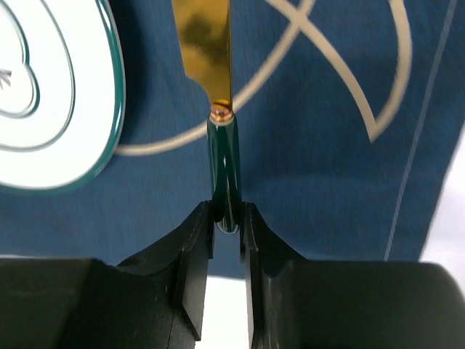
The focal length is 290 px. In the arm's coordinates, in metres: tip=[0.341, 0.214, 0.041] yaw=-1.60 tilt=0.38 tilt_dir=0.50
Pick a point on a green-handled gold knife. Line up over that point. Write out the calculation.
Green-handled gold knife: pixel (202, 19)
Where the gripper would land: (227, 209)
Error right in the picture ≈ 0.000 m
Error up in the picture ≈ 0.089 m
Picture right, in the arm's axes = (cos(yaw), sin(yaw)) = (cos(-1.60), sin(-1.60)) = (-0.029, -1.000)
Picture up, in the arm's axes = (-sin(yaw), cos(yaw)) = (1.000, -0.029)
Move = error right · picture right + error up · picture up = 0.000 · (-0.029, -1.000) + 0.089 · (1.000, -0.029) = (0.089, -0.003) m
New position = tip + move = (0.341, 0.214) + (0.089, -0.003) = (0.430, 0.211) m
Length of the move = √(0.089² + (-0.003)²) = 0.089 m
Lined up before moving (within 0.02 m)? 0.089 ≥ 0.02, so no
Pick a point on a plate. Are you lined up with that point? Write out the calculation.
Plate: pixel (63, 94)
Where the gripper would land: (227, 209)
Error right in the picture ≈ -0.096 m
Error up in the picture ≈ 0.050 m
Picture right, in the arm's axes = (cos(yaw), sin(yaw)) = (cos(-1.60), sin(-1.60)) = (-0.029, -1.000)
Picture up, in the arm's axes = (-sin(yaw), cos(yaw)) = (1.000, -0.029)
Move = error right · picture right + error up · picture up = -0.096 · (-0.029, -1.000) + 0.050 · (1.000, -0.029) = (0.053, 0.095) m
New position = tip + move = (0.341, 0.214) + (0.053, 0.095) = (0.394, 0.309) m
Length of the move = √(0.053² + 0.095²) = 0.109 m
Lined up (within 0.02 m)? 0.109 ≥ 0.02, so no
